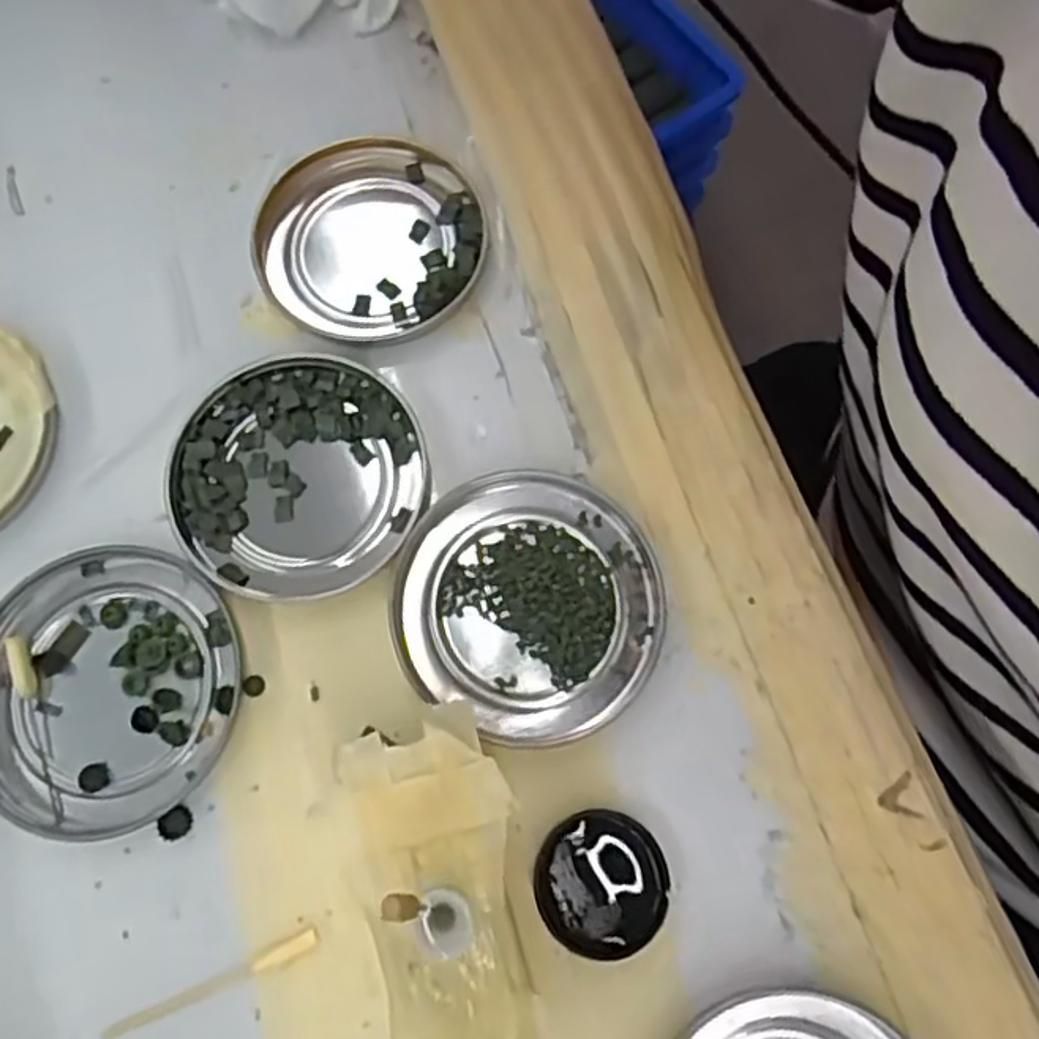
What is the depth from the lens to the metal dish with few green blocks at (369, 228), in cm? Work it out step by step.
Edges: (251, 240), (488, 240)
Physical size parallel to the image plane ≈ 8.2 cm
Size in the image = 488 − 251 = 237 px
Focal length ≈ 890 px
Depth = focal length × physical size ÷ size in the image = 890 × 8.2 ÷ 237 = 30.8 cm
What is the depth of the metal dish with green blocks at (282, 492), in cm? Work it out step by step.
Edges: (166, 477), (430, 477)
Physical size parallel to the image plane ≈ 8.4 cm
Size in the image = 430 − 166 = 264 px
Depth = focal length × physical size ÷ size in the image = 890 × 8.4 ÷ 264 = 28.3 cm
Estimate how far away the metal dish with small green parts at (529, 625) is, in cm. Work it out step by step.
Edges: (527, 470), (527, 747)
Physical size parallel to the image plane ≈ 8.4 cm
Size in the image = 747 − 470 = 277 px
Depth = focal length × physical size ÷ size in the image = 890 × 8.4 ÷ 277 = 27.0 cm
